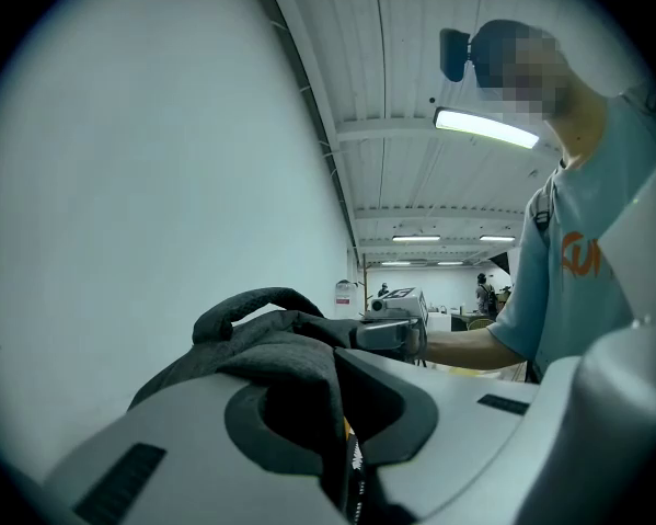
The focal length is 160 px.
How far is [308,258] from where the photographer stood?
1179mm

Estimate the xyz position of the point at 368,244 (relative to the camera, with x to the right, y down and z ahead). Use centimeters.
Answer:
(106.8, -46.4, 427.2)

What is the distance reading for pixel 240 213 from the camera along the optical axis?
52.3 centimetres

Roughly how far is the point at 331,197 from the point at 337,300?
134.6 cm

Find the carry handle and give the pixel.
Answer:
(251,309)

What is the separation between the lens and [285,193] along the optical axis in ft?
2.801

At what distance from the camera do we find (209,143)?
366mm

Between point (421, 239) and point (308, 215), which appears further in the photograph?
point (421, 239)

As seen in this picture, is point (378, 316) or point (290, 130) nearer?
point (378, 316)

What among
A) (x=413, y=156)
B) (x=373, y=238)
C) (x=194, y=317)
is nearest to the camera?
(x=194, y=317)

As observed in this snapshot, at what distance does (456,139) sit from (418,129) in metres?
0.460

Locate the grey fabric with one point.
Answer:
(289,362)

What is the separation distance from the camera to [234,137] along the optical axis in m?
0.462

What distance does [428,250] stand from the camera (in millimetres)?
4401

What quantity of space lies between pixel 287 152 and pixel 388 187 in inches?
84.16

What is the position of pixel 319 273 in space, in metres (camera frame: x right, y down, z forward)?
(-0.075, 0.095, 1.414)

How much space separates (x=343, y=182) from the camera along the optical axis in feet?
7.146

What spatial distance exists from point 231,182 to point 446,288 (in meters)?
6.010

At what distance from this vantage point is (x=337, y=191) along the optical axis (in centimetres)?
263.2
